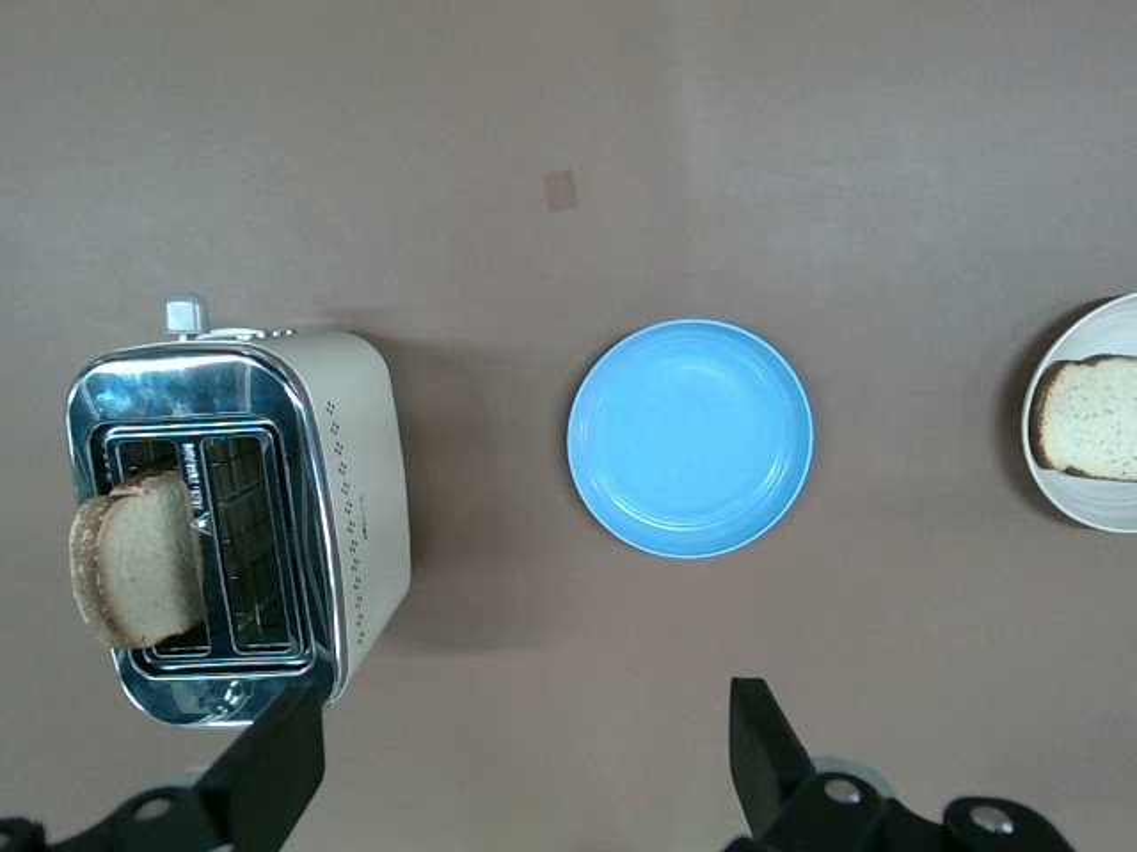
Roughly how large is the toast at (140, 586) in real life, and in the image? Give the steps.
Actual size ~ 9.8 cm
Endpoints: (119, 485), (153, 645)
Size in the image = sqrt((153 - 119)**2 + (645 - 485)**2) = 164 px
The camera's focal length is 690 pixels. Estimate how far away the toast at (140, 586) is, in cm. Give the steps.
Distance = focal length * actual size / size in the image = 690 * 9.8 / 164 = 41.2 cm
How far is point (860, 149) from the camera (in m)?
0.536
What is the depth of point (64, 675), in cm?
64.0
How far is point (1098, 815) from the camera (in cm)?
64.1
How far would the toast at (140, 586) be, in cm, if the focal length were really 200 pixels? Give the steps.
Distance = focal length * actual size / size in the image = 200 * 9.8 / 164 = 12.0 cm
